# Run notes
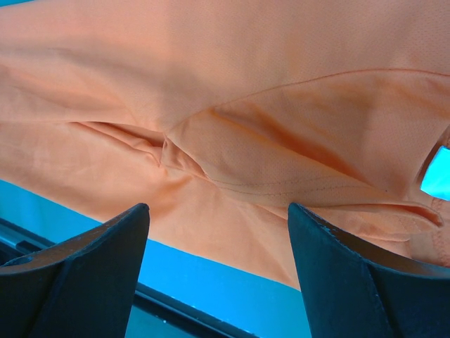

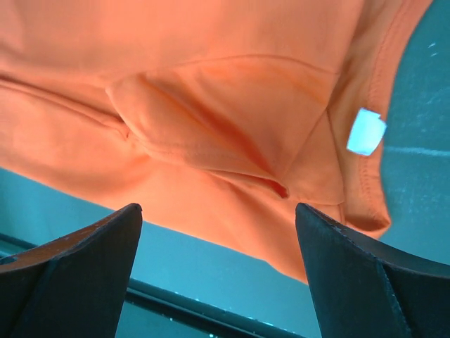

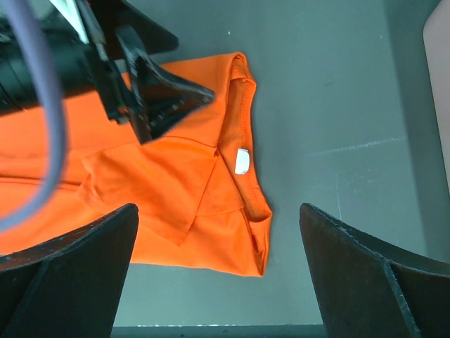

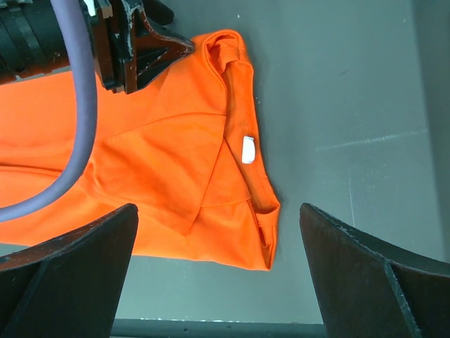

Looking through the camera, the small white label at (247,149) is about 28.1 centimetres away.
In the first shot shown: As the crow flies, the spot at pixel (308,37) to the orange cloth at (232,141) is 7.7 centimetres.
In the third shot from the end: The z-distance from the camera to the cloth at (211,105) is 20.4 centimetres.
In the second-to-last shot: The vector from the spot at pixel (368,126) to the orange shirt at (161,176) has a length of 22.2 centimetres.
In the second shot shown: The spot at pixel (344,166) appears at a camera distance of 18.7 centimetres.
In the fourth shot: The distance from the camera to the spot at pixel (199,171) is 29.4 centimetres.
